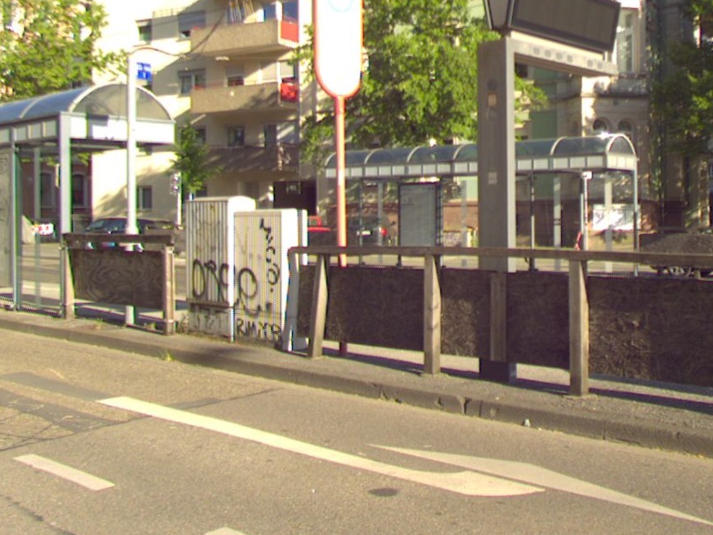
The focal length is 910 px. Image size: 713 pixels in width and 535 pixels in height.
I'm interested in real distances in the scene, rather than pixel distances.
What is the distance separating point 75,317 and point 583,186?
11.8 meters

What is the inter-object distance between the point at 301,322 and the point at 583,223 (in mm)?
12608

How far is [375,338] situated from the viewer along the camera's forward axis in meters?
7.98

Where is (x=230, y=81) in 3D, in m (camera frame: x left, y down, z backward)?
(5.96, -8.73, -43.76)

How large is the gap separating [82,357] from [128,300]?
1.18 meters

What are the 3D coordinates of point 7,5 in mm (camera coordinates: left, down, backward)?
(16017, -11846, -42726)

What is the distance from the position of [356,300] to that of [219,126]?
37.0 meters

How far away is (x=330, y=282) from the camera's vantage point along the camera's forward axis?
8.49 metres

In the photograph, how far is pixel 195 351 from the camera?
918 centimetres

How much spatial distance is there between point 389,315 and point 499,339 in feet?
3.97

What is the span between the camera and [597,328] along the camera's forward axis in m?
6.33

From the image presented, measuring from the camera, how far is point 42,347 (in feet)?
34.0

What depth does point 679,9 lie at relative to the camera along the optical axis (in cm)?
3869

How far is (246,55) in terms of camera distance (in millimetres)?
42395

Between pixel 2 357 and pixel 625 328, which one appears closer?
pixel 625 328

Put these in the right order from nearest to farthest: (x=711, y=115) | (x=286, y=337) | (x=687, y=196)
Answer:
(x=286, y=337) < (x=711, y=115) < (x=687, y=196)

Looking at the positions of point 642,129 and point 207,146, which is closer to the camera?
point 642,129

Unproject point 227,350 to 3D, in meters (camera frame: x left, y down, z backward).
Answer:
(1.24, 0.78, -9.16)

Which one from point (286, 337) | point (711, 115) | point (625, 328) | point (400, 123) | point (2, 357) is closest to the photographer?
point (625, 328)

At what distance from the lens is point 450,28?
37019 mm

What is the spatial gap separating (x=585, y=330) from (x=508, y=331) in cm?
74

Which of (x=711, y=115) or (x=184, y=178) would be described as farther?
(x=184, y=178)

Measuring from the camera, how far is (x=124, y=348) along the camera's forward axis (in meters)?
9.90
